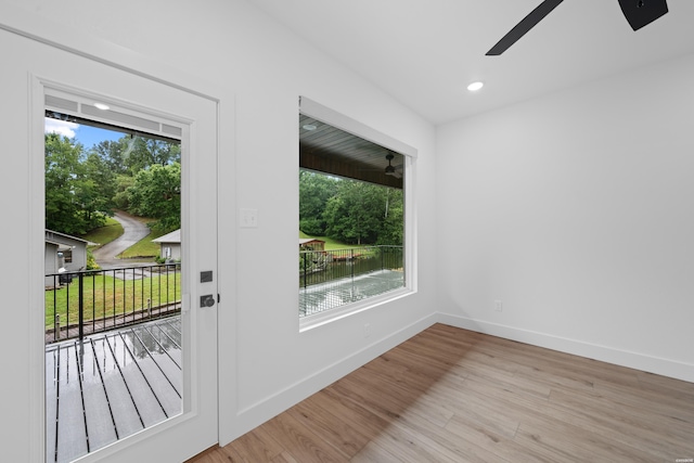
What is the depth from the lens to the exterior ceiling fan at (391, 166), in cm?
351.4
